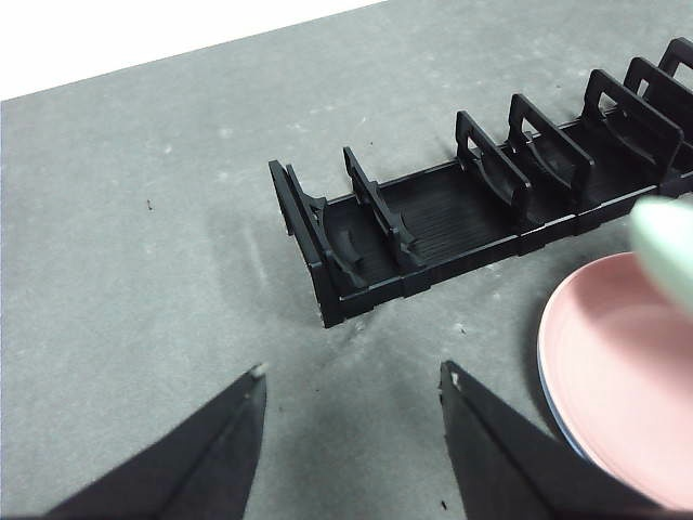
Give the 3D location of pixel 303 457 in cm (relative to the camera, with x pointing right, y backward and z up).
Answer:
(-3.4, -32.5, -13.0)

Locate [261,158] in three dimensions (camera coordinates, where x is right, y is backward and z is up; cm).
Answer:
(-9.8, -51.9, 10.8)

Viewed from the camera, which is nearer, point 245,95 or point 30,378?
point 30,378

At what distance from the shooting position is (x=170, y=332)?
39.3 centimetres

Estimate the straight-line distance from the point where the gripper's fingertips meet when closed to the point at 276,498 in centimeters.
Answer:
22.8

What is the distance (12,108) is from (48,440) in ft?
1.537

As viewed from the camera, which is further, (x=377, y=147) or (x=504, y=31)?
(x=504, y=31)

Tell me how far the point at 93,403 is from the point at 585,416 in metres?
0.342

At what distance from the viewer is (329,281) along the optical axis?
1.138 ft

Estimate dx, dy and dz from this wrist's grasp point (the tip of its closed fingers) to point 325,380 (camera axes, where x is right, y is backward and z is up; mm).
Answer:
(-22, -234, -58)

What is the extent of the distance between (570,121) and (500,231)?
0.169 m

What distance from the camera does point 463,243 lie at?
41.6cm

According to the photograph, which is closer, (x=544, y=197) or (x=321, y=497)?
(x=321, y=497)

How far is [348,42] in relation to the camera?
651 millimetres

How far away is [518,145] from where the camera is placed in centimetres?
46.7

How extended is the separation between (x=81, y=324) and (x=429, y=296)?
28.4cm

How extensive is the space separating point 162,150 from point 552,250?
1.351ft

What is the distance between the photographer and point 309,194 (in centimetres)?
47.9

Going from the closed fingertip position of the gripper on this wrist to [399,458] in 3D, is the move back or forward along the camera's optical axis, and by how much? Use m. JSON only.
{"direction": "forward", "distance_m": 0.197}

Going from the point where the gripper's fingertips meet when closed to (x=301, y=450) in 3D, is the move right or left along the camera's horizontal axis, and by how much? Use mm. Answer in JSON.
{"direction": "left", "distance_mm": 36}

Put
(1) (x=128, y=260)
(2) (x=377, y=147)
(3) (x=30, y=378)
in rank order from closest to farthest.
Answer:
(3) (x=30, y=378) → (1) (x=128, y=260) → (2) (x=377, y=147)

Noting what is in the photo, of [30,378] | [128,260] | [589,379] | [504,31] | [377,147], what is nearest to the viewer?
[589,379]

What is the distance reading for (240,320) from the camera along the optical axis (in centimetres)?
39.5

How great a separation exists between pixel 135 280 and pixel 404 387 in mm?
250

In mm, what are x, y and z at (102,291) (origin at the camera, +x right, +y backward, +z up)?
(-216, -424, -27)

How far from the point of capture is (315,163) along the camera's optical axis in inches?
19.96

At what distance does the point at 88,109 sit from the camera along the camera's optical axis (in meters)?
0.601
